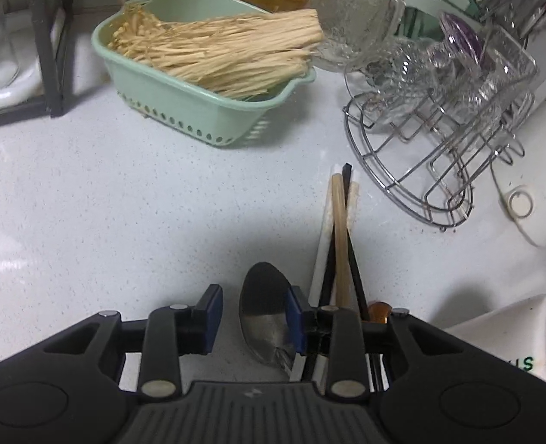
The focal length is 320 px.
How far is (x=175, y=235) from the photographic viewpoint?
18.3cm

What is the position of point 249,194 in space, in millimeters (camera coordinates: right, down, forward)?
(-15, -18, 215)

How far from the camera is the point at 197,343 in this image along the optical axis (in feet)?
0.322

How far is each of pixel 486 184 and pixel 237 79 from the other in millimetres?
338

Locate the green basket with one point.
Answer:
[186,107]

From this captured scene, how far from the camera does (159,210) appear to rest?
187 mm

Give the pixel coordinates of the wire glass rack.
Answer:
(440, 155)

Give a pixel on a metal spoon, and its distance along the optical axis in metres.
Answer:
(264, 305), 0.167 metres

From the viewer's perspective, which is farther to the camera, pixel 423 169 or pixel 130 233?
pixel 423 169

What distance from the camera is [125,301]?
15.5cm

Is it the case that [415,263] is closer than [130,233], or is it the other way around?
[130,233]

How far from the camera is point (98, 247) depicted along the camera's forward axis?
0.163 m

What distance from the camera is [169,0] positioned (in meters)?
0.209

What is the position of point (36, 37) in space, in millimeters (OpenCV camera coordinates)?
(-138, -110, 128)

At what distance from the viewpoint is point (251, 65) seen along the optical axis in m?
0.184

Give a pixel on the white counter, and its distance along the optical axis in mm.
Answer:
[82, 215], 167 mm

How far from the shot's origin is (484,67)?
0.741 feet

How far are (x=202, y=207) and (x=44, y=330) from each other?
0.395ft

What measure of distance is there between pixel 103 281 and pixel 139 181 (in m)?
0.068

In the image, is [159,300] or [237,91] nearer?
[159,300]

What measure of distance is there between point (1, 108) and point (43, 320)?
6.11 inches
